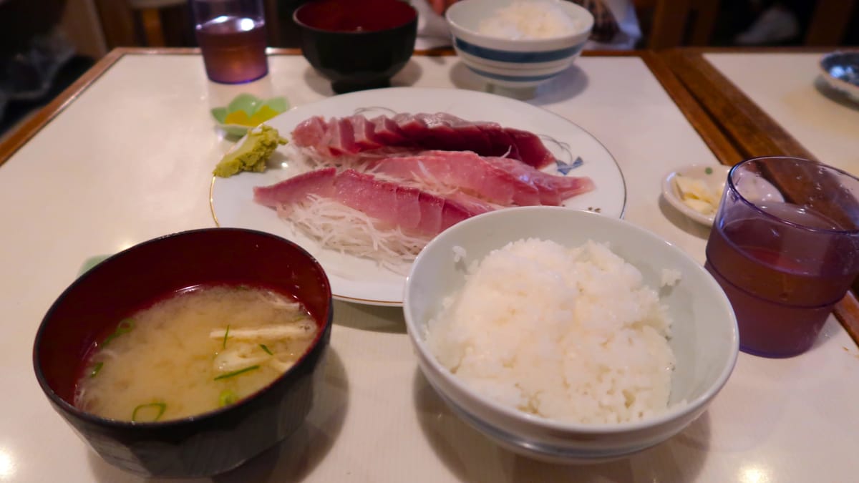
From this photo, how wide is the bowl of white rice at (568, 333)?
12.6 cm.
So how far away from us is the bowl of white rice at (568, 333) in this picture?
24.9 cm.
